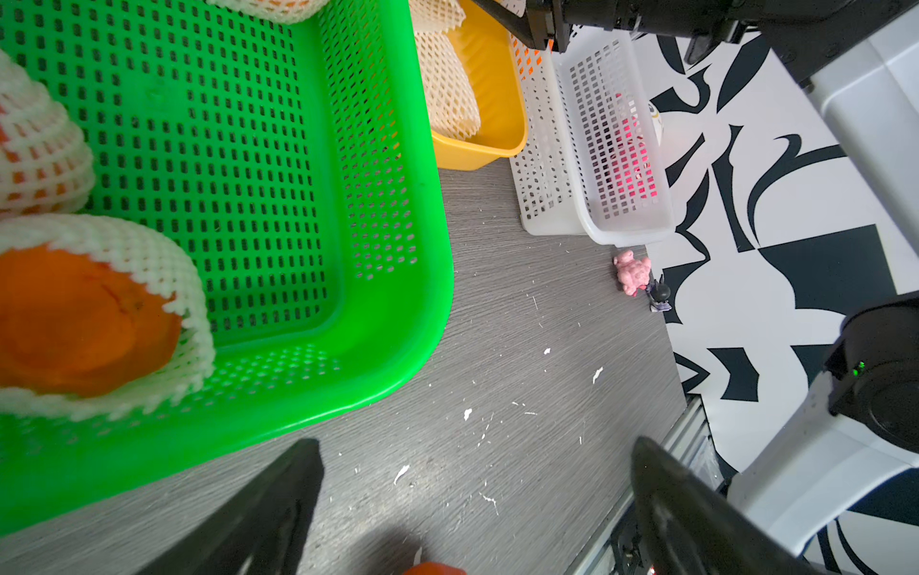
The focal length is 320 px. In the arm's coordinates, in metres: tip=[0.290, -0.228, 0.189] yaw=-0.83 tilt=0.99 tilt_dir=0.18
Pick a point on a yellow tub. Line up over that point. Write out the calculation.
Yellow tub: at (480, 40)
Spot straight below the gripper: (313, 421)
Error right in the image ≈ 0.112 m
Error up in the image ≈ 0.366 m
Image right, in the arm's axes = (cos(yaw), sin(yaw)) = (cos(-0.83), sin(-0.83)) = (0.675, -0.738)
Image up, in the arm's axes = (-sin(yaw), cos(yaw)) = (0.738, 0.675)
Move = error right * image right + error up * image up = 0.112 * (0.675, -0.738) + 0.366 * (0.738, 0.675) = (0.346, 0.164) m
Target = tip + move = (0.290, -0.228) + (0.346, 0.164) = (0.636, -0.064) m
Distance to move = sqrt(0.346^2 + 0.164^2) = 0.383 m
Lined up to begin with (within 0.02 m)? 0.383 >= 0.02, so no
